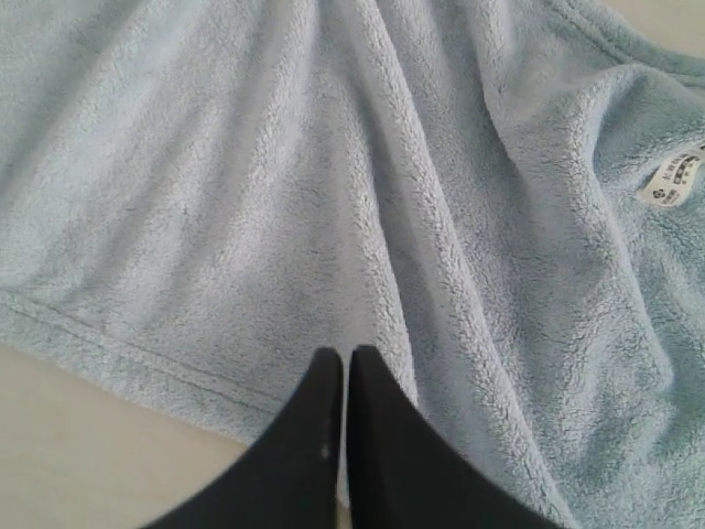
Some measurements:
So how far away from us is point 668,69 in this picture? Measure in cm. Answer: 30.0
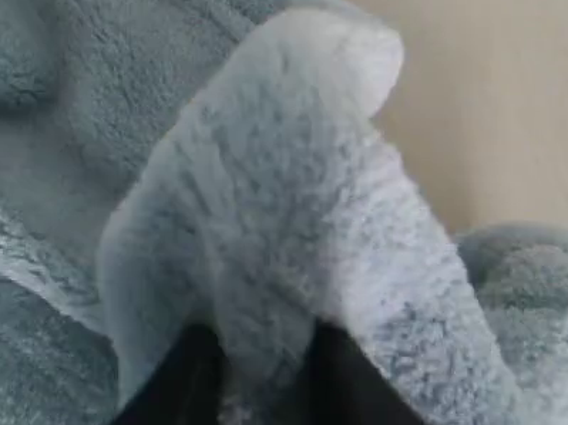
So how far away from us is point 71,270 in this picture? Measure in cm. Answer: 18.1
